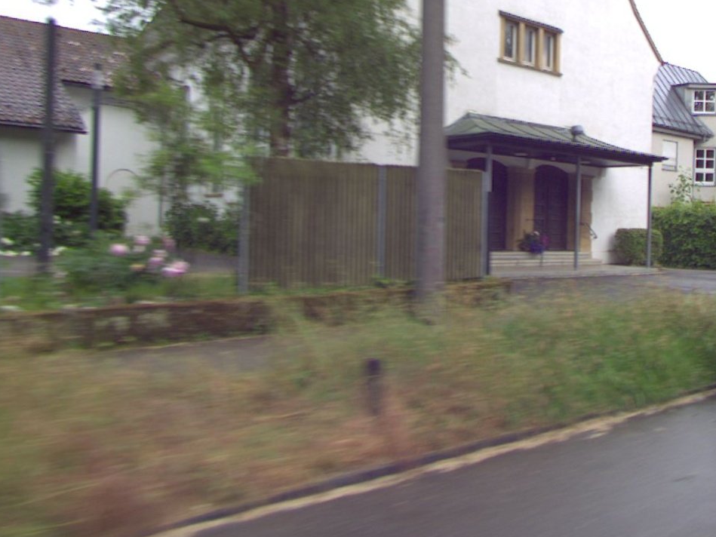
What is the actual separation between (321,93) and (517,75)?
970 cm

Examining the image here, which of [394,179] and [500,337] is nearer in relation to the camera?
[500,337]

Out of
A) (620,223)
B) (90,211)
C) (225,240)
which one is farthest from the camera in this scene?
(620,223)

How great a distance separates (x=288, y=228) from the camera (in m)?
9.48

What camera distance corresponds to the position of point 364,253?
10175mm

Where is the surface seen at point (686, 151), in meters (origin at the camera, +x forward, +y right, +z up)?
(32.10, 14.77, 5.03)

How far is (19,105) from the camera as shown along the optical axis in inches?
801

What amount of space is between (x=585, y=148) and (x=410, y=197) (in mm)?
9491

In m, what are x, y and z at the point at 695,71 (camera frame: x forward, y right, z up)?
(36.19, 17.22, 9.67)

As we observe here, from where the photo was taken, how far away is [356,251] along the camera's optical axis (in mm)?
10070

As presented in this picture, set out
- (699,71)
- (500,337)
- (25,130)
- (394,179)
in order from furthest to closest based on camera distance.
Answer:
(699,71) > (25,130) > (394,179) > (500,337)

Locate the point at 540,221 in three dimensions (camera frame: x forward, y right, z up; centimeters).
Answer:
(2074, 518, 127)

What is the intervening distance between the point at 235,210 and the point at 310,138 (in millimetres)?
2260

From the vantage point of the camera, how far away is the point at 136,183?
9.68 metres

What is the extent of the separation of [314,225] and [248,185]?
101 cm

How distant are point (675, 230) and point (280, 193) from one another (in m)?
19.7

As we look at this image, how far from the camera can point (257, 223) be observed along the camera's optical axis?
9.26 meters

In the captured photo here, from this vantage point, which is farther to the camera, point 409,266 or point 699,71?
point 699,71

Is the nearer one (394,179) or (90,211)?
(394,179)

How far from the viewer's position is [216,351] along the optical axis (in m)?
7.85

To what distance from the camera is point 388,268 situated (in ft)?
34.1

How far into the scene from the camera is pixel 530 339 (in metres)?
7.05

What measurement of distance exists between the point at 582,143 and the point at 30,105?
565 inches
